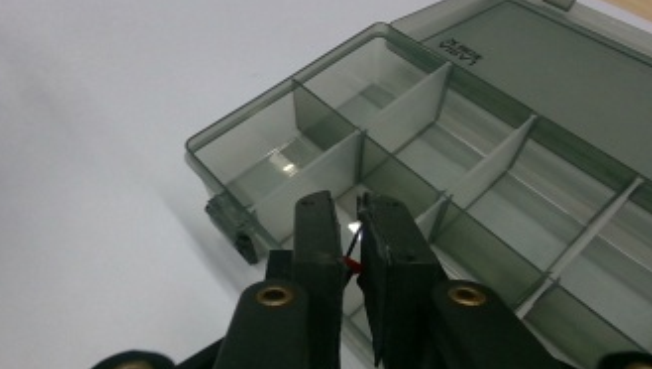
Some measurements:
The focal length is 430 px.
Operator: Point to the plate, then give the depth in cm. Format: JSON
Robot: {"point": null, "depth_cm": null}
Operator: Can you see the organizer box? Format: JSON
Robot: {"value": true}
